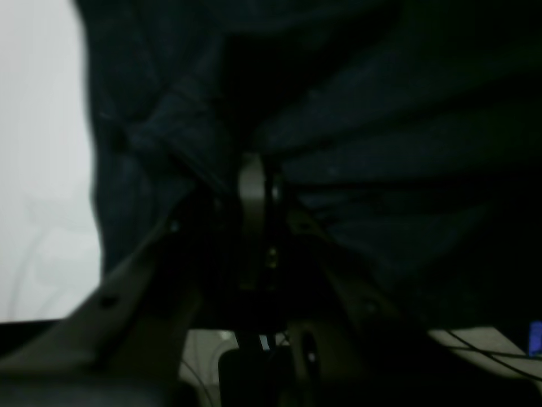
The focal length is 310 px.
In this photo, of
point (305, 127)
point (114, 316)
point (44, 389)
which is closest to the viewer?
point (44, 389)

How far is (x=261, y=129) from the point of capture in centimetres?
15.2

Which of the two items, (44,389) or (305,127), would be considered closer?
(44,389)

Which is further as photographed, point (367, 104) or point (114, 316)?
point (367, 104)

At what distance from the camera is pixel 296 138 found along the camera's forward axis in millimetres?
152

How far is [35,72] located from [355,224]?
0.653ft

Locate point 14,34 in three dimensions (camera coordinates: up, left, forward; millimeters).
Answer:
(97, 147, 163)

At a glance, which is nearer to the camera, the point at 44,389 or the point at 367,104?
the point at 44,389

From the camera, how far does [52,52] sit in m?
0.163

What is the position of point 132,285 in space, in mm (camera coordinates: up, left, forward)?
(-18, 30, 64)

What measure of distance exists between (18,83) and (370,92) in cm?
19.7

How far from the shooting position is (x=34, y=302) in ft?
0.639

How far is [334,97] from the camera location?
6.00 inches

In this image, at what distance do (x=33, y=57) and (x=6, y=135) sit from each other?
0.165ft

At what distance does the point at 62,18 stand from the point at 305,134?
0.490ft

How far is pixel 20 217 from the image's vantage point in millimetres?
184

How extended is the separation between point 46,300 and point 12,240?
46 mm

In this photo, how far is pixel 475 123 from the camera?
15.8 centimetres

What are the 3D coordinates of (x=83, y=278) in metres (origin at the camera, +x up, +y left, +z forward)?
(-0.049, 0.121, 0.189)

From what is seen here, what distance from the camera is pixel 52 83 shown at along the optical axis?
166mm

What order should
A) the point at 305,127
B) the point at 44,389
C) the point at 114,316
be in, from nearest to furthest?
the point at 44,389
the point at 114,316
the point at 305,127

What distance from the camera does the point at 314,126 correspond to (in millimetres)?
152
